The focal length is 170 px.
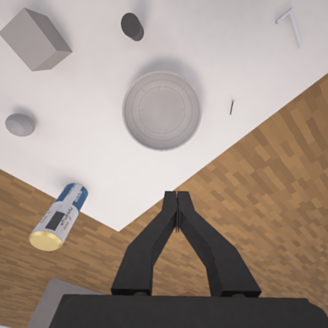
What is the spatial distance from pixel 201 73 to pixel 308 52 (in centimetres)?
16.4

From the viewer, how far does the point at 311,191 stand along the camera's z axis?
4.270 ft

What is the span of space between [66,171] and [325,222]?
6.850 feet

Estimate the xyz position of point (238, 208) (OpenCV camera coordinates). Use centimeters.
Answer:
(61.6, 37.2, 139.1)

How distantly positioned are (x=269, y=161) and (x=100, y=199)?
1.15 metres

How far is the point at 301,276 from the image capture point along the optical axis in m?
2.05

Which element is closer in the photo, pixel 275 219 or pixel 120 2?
pixel 120 2

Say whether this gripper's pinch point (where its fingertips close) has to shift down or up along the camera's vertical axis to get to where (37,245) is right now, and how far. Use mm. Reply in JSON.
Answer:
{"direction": "down", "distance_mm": 112}

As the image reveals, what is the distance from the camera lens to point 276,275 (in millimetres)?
2019

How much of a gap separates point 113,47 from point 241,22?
0.19 m

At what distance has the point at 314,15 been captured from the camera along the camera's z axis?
0.771ft

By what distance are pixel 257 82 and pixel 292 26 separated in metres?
0.08

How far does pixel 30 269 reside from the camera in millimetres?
1844

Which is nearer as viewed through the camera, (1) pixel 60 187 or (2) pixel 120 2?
(2) pixel 120 2

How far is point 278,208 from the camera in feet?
4.59

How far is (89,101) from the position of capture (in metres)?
0.29

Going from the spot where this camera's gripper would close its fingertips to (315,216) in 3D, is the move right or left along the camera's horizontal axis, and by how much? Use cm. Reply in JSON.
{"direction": "right", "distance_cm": 131.6}

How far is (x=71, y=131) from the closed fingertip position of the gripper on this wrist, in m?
0.28

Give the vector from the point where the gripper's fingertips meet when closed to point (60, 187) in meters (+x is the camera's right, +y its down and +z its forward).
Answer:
(-0.249, 0.028, 0.265)

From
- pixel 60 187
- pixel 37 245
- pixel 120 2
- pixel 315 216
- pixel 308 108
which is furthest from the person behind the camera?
pixel 315 216

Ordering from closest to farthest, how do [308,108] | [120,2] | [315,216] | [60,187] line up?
[120,2] → [60,187] → [308,108] → [315,216]

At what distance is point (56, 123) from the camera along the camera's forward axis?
31.0 cm

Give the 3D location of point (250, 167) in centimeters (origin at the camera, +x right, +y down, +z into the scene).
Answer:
(60.5, 2.7, 117.2)

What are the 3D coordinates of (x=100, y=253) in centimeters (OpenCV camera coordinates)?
(-64.0, 90.8, 170.1)

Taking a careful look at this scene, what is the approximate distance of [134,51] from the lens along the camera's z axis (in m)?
0.25

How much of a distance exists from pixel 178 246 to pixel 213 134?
1.60m
